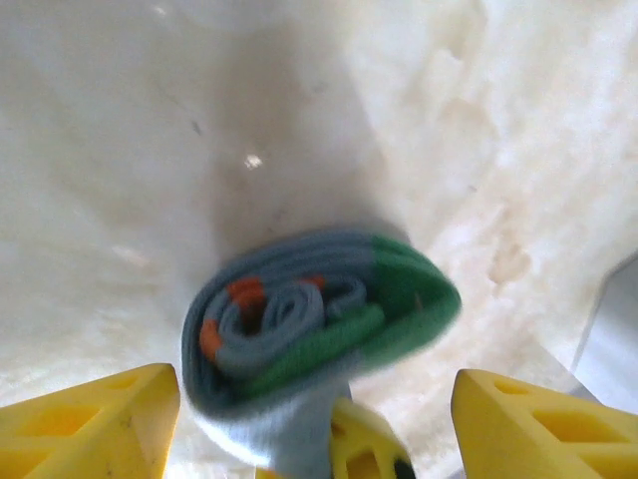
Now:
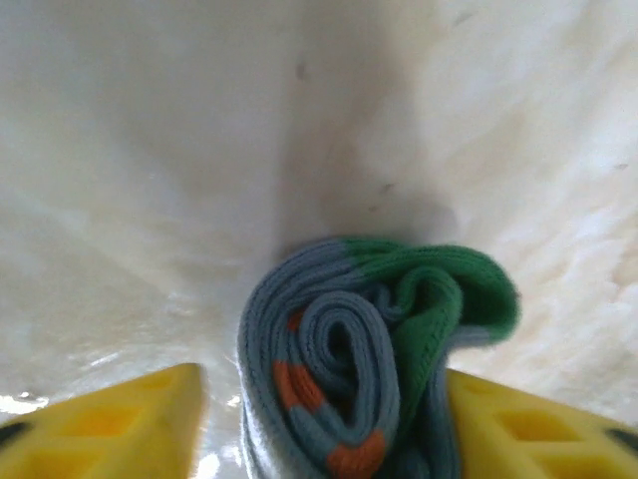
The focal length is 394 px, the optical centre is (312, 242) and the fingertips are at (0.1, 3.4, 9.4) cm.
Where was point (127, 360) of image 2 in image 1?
[58, 374]
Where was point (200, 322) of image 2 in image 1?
[127, 335]
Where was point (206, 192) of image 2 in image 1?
[126, 223]
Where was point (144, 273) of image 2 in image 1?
[71, 294]
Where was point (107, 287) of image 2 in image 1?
[37, 309]
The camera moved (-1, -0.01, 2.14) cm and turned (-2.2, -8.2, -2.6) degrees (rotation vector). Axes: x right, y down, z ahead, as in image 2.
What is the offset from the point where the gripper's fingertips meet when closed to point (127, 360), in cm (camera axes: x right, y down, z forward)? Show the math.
Same point in image 1: (58, 374)
Lens distortion: small
With the camera's turn undone = (58, 374) rotated by (2.2, 8.2, 2.6) degrees = (129, 339)
Parallax in y = 339 - 360 = -21 px
Pixels from centre = 339 - 242 = 97 px
Depth = (focal length * move down - pixels from centre * move ahead) / parallax = (394 * (-0.01) - 97 * 2.14) / (-21) = (-3.94 - 207.58) / (-21) = -211.52 / (-21) = 10.1 cm
Right of the camera = (x - centre x) * depth / focal length = (127 - 312) * 10.1 / 394 = -4.7 cm
Down from the camera = (y - centre y) * depth / focal length = (360 - 242) * 10.1 / 394 = 3.0 cm
From the fingertips = (right, down, depth) - fingertips = (-4.7, 3.0, 10.1) - (0.1, 3.4, 9.4) = (-4.8, -0.4, 0.7) cm
Between the fingers? maybe
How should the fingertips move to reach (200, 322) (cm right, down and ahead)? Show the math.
Same point in image 1: (127, 335)
Lens distortion: small
With the camera's turn undone = (127, 335) rotated by (2.2, 8.2, 2.6) degrees = (190, 308)
Parallax in y = 308 - 322 = -14 px
Pixels from centre = 308 - 242 = 66 px
Depth = (focal length * move down - pixels from centre * move ahead) / parallax = (394 * (-0.01) - 66 * 2.14) / (-14) = (-3.94 - 141.24) / (-14) = -145.18 / (-14) = 10.4 cm
Right of the camera = (x - centre x) * depth / focal length = (200 - 312) * 10.4 / 394 = -3.0 cm
Down from the camera = (y - centre y) * depth / focal length = (322 - 242) * 10.4 / 394 = 2.1 cm
From the fingertips = (right, down, depth) - fingertips = (-3.0, 2.1, 10.4) - (0.1, 3.4, 9.4) = (-3.1, -1.3, 1.0) cm
Between the fingers? maybe
